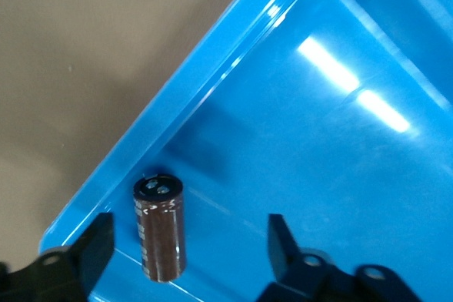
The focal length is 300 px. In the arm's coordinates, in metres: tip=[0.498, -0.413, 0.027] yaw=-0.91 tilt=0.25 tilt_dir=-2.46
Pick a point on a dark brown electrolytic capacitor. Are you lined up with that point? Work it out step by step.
Dark brown electrolytic capacitor: pixel (159, 228)
Where the gripper would land: (193, 199)
Gap right in the picture: about -0.018 m
Gap up in the picture: about 0.000 m
Picture right, in the arm's axes = (cos(yaw), sin(yaw)) = (cos(-0.91), sin(-0.91)) = (0.614, -0.790)
Picture up, in the arm's axes = (-sin(yaw), cos(yaw)) = (0.790, 0.614)
Move = gap right * picture right + gap up * picture up = -0.018 * (0.614, -0.790) + 0.000 * (0.790, 0.614) = (-0.011, 0.014) m
Target = tip + move = (0.498, -0.413) + (-0.011, 0.014) = (0.487, -0.399) m
Distance to move = sqrt((-0.011)^2 + 0.014^2) = 0.018 m
Lined up (within 0.02 m)? 0.018 < 0.02, so yes
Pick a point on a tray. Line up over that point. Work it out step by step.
Tray: pixel (330, 132)
Where the gripper would land: (193, 199)
Gap right in the picture: about 0.083 m
Gap up in the picture: about 0.046 m
Picture right, in the arm's axes = (cos(yaw), sin(yaw)) = (cos(-0.91), sin(-0.91)) = (0.614, -0.790)
Picture up, in the arm's axes = (-sin(yaw), cos(yaw)) = (0.790, 0.614)
Move = gap right * picture right + gap up * picture up = 0.083 * (0.614, -0.790) + 0.046 * (0.790, 0.614) = (0.087, -0.037) m
Target = tip + move = (0.498, -0.413) + (0.087, -0.037) = (0.585, -0.450) m
Distance to move = sqrt(0.087^2 + (-0.037)^2) = 0.095 m
Lined up before moving (within 0.02 m)? 0.095 >= 0.02, so no
